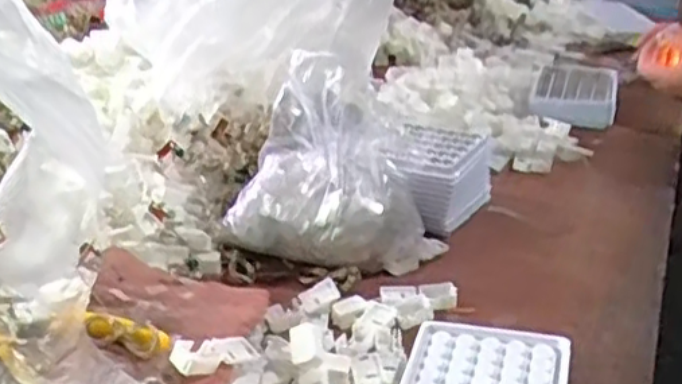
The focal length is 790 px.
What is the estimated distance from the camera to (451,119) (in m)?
0.842

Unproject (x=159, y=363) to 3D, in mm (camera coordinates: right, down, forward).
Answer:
(-108, 101, 467)

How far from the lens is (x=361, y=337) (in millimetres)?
548

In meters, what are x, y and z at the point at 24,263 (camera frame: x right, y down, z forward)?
(-0.204, 0.046, 0.508)

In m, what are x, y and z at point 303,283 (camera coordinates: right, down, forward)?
(-0.030, 0.073, 0.628)

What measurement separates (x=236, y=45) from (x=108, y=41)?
0.596 feet

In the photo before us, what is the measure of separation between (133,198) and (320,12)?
0.312 meters

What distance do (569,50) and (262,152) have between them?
2.189 ft

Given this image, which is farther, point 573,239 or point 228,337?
point 573,239

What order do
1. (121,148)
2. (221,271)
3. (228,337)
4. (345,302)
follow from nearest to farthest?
1. (228,337)
2. (345,302)
3. (221,271)
4. (121,148)

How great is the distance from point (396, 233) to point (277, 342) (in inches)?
5.83

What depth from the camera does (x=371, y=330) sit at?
552mm

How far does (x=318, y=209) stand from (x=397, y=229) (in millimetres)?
64

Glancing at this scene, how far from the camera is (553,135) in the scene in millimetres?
833

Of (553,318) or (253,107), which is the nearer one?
(553,318)

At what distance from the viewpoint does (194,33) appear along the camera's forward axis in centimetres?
82.0

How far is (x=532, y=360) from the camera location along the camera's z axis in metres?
0.490

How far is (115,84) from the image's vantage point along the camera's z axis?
0.855 meters

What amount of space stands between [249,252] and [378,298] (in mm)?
121

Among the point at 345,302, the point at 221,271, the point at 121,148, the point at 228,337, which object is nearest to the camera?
the point at 228,337

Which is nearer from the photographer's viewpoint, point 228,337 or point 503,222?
point 228,337

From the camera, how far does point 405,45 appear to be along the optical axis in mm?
1093

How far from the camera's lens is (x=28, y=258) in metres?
0.510
